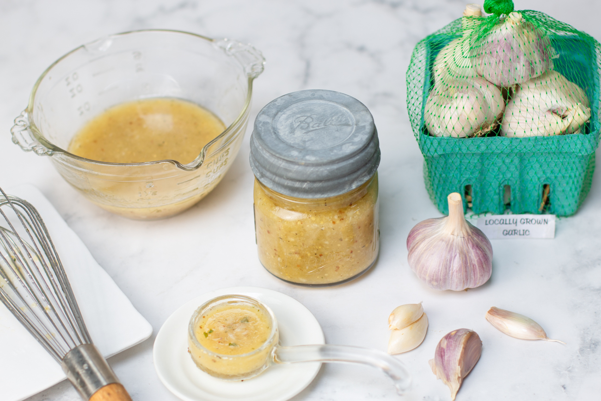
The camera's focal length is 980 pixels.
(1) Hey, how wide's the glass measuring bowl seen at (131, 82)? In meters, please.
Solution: Something like 0.136 meters.
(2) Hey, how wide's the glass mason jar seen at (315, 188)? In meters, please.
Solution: Something like 0.071 meters.
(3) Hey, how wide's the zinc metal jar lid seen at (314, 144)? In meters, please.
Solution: Something like 0.071 meters.
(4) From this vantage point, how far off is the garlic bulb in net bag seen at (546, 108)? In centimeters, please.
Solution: 58.9 centimeters or so.
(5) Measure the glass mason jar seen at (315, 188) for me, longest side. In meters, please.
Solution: 0.112 meters end to end.
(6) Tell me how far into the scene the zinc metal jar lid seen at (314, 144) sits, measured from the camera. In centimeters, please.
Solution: Roughly 54.8 centimeters.
